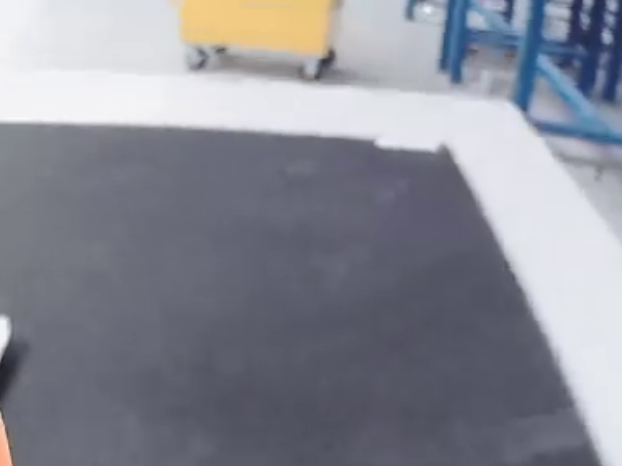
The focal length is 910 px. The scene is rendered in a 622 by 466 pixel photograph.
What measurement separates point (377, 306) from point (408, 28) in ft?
16.41

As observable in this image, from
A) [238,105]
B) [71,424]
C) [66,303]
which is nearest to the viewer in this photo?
[71,424]

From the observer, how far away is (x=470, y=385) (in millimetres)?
531

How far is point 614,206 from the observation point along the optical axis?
3.05 meters

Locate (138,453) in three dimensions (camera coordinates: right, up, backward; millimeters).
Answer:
(-88, -111, -439)

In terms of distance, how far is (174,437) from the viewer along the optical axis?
0.46 metres

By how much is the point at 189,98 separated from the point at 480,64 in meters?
3.80

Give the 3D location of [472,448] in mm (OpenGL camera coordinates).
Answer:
(87, -116, -471)

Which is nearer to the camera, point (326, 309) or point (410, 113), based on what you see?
point (326, 309)

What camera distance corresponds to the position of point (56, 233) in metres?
0.67

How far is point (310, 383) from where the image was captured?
517 mm

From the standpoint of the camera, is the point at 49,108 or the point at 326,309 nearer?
the point at 326,309

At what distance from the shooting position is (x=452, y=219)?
0.77 metres

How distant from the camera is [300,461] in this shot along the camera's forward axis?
0.45 m

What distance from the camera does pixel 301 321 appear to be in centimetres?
58.3

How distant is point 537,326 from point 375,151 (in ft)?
1.20

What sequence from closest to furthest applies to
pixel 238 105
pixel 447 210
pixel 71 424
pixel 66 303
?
pixel 71 424, pixel 66 303, pixel 447 210, pixel 238 105

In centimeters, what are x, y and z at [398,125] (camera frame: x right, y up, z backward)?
(10.0, 12.5, -103.3)

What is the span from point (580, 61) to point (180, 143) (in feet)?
12.52

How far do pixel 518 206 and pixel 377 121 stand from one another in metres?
0.27

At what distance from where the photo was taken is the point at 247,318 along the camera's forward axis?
0.58m

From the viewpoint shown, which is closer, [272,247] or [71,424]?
[71,424]
